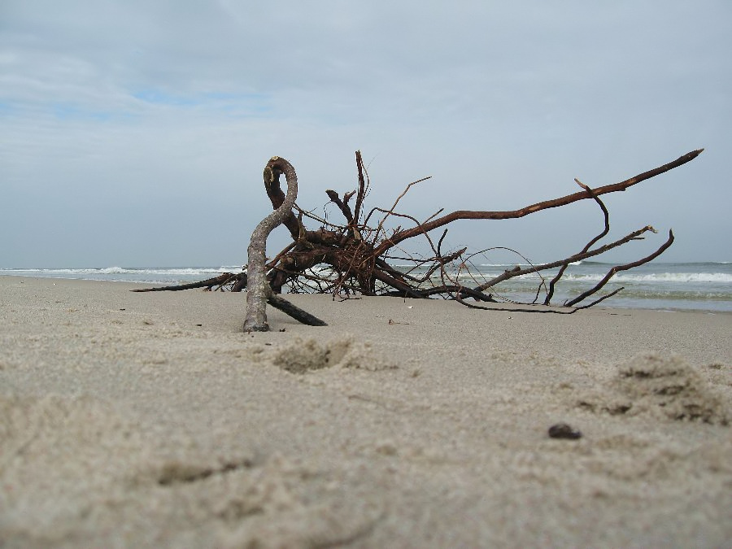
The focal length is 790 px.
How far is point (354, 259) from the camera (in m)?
3.718
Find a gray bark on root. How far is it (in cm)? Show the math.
Pixel: (260, 254)
Edge pixels: (262, 330), (278, 156)
Size in pixels = √((278 - 262)² + (330 - 156)²) = 175 px
Physical size ≈ 56.8 cm
Distance = focal length · physical size / size in pixels = 790 · 56.8 / 175 = 256.4 cm
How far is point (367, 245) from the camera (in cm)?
374.6
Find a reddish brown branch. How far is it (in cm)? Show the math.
Pixel: (533, 207)
Edge pixels: (375, 251), (699, 154)
Size in pixels = √((699 - 375)² + (251 - 154)²) = 338 px
Physical size ≈ 147.3 cm
Distance = focal length · physical size / size in pixels = 790 · 147.3 / 338 = 344.3 cm
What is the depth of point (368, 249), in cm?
376.1
